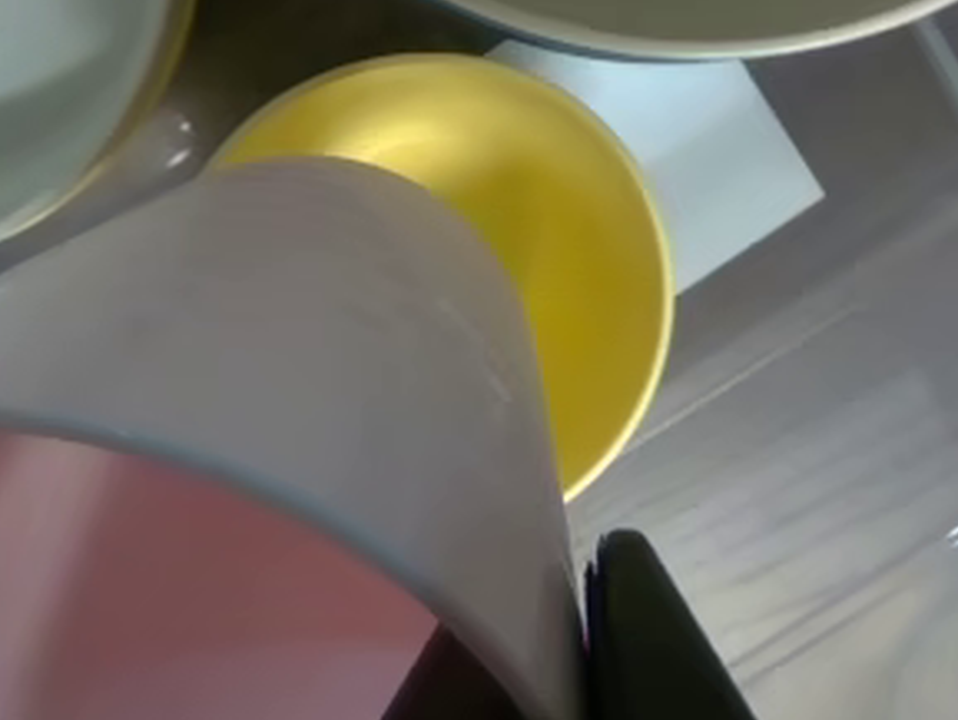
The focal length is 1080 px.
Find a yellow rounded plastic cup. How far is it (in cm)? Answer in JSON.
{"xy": [475, 131], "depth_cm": 16.4}
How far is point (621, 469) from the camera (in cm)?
25.9
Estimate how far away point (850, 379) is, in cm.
26.1
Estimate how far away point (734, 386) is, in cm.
25.9
